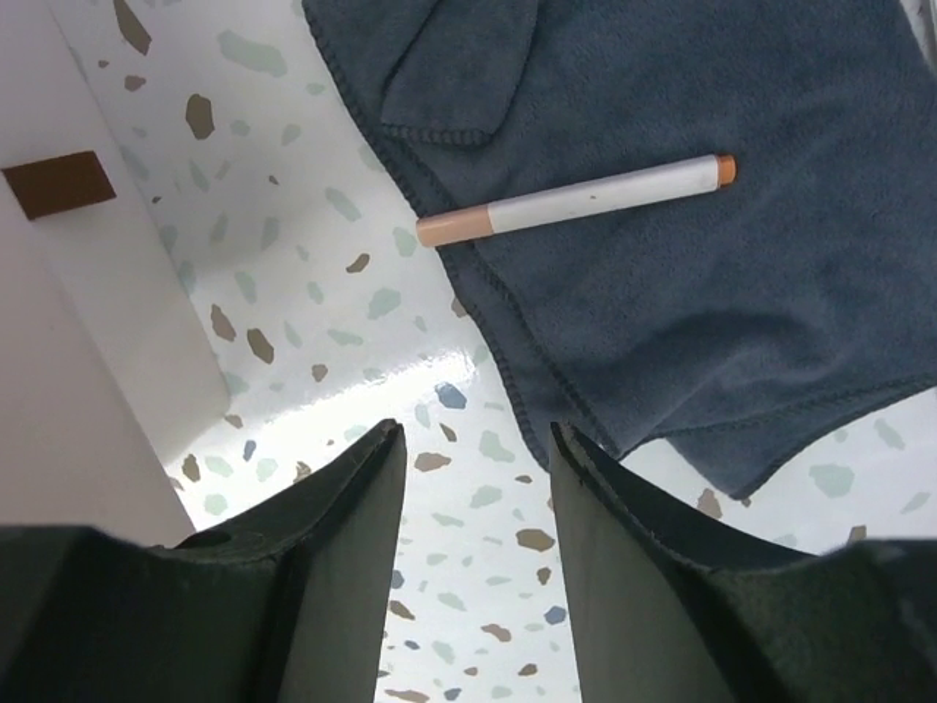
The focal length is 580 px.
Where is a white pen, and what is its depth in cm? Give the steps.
Location: (694, 176)
Opposite edges: (418, 232), (735, 168)
Apparent size = sqrt((735 - 418)^2 + (232 - 168)^2) = 323 px
Physical size: about 12.3 cm
Distance = focal length * physical size / apparent size = 580 * 12.3 / 323 = 22.1 cm
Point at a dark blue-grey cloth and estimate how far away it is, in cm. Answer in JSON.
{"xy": [729, 322], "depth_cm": 23.7}
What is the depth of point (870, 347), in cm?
23.2
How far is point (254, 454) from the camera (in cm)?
33.5
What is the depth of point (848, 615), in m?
0.034
